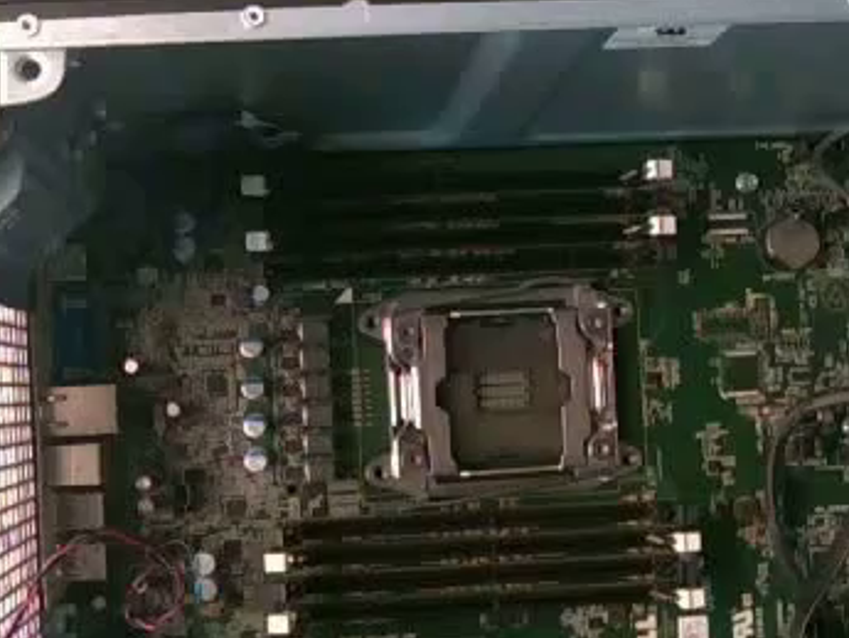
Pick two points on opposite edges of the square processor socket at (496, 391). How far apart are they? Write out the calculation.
True size ≈ 8.2 cm
Edge pixels: (392, 398), (613, 385)
Apparent size = √((613 - 392)² + (398 - 385)²) = 221 px
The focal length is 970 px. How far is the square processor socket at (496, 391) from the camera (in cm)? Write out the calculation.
Depth = focal length · true size / apparent size = 970 · 8.2 / 221 = 36.0 cm
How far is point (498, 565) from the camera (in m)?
0.358
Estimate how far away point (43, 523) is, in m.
0.320
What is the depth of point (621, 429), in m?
0.364
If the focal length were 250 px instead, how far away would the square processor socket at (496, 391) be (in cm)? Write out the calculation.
Depth = focal length · true size / apparent size = 250 · 8.2 / 221 = 9.3 cm
